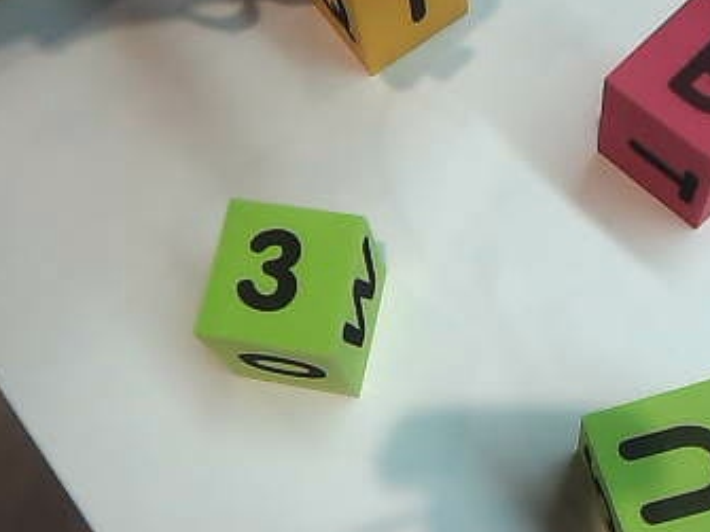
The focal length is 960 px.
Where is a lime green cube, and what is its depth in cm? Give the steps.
Position in the image: (299, 274)
Endpoints: (274, 379), (310, 209)
Apparent size = √((310 − 274)² + (379 − 209)²) = 174 px
Actual size ≈ 6.4 cm
Depth = focal length × actual size / apparent size = 960 × 6.4 / 174 = 35.3 cm
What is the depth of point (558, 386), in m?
0.353
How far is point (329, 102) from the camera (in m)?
0.403
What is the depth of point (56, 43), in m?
0.430
